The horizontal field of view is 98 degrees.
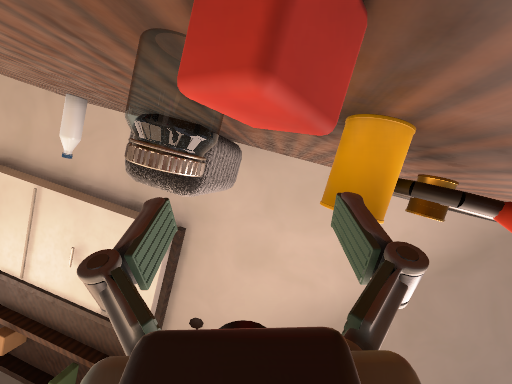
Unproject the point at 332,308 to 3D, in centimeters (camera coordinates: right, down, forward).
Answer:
(41.9, 63.8, 122.8)

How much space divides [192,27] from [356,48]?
61mm

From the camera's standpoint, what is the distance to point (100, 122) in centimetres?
141.9

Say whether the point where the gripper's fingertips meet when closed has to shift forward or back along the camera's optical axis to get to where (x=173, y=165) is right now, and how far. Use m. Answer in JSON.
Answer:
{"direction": "forward", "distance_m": 0.022}

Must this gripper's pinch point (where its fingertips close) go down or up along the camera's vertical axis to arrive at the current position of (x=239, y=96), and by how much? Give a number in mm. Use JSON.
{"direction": "up", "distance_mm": 40}

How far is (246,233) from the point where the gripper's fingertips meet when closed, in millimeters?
1177

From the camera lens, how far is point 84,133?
1.446 m

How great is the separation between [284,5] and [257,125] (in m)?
0.054

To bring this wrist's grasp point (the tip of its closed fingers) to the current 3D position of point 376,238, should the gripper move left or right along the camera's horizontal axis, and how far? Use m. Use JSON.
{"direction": "right", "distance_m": 0.054}

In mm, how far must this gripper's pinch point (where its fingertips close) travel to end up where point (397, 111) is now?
138

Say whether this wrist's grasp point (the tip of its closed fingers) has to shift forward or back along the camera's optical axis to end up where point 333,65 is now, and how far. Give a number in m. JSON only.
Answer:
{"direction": "back", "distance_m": 0.060}

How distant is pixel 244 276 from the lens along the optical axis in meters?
1.310

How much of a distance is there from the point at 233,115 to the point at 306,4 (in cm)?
4.9

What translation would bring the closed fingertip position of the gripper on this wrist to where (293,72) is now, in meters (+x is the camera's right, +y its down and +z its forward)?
(0.012, -0.045, -0.073)

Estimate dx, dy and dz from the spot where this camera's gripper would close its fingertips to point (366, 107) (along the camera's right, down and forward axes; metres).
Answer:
(0.092, -0.080, 0.047)

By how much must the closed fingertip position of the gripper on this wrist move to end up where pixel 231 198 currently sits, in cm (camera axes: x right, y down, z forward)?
(-13.9, 2.6, 115.6)

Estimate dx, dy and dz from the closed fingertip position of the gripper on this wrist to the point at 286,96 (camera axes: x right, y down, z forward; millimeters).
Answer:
(11, -39, -71)

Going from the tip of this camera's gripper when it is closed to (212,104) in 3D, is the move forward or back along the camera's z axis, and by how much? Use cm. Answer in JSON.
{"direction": "back", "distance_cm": 4.7}

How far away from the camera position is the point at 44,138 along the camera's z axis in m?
1.507

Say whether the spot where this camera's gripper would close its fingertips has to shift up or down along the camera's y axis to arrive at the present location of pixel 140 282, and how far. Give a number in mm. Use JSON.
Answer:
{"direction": "down", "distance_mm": 30}
